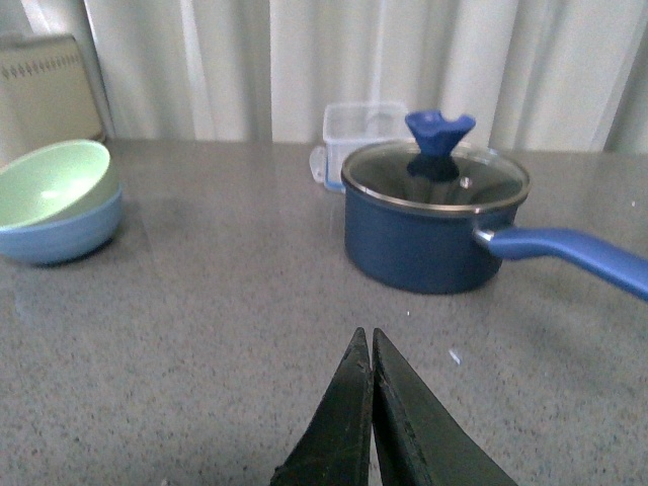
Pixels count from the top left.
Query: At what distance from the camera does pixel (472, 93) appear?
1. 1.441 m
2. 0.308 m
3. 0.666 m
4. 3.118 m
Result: 3
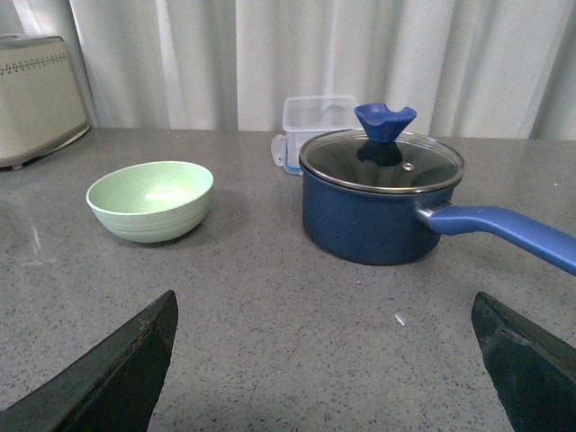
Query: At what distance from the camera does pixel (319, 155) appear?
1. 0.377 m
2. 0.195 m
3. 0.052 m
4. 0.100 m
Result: 1
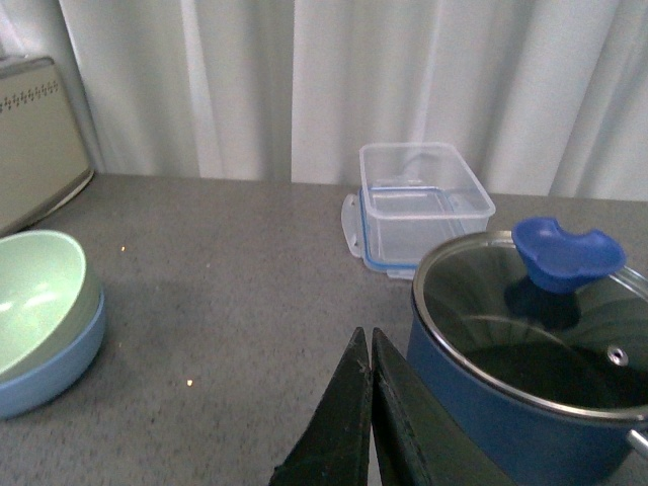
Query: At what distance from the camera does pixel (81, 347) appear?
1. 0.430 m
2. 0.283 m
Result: 2
